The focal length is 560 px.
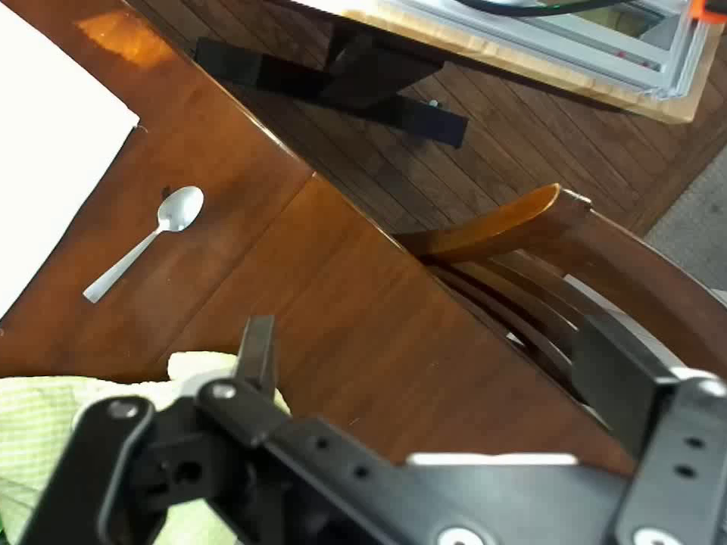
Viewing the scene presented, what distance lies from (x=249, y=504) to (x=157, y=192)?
0.507 m

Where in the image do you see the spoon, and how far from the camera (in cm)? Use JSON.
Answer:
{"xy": [144, 245], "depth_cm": 55.5}

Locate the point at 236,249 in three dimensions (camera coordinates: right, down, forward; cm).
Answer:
(-13.5, -2.5, 58.2)

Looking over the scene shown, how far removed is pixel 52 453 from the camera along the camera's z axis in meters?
0.539

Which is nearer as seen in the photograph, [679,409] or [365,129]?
[679,409]

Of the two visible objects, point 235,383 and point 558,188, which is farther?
point 558,188

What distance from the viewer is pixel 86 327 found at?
0.561 m

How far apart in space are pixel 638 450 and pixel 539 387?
59.2 centimetres

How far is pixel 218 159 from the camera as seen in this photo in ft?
1.845

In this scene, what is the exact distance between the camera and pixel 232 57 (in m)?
1.315

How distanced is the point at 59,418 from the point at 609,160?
1.556 meters

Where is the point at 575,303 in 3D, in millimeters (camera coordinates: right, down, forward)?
(221, 32, 601)

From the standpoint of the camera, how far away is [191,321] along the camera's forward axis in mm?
583

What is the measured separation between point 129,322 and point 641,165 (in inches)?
61.23

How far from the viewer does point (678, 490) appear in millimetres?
84

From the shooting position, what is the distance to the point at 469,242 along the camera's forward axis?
57.1 cm

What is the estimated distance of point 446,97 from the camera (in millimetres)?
1492

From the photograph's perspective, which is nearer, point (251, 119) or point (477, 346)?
point (251, 119)
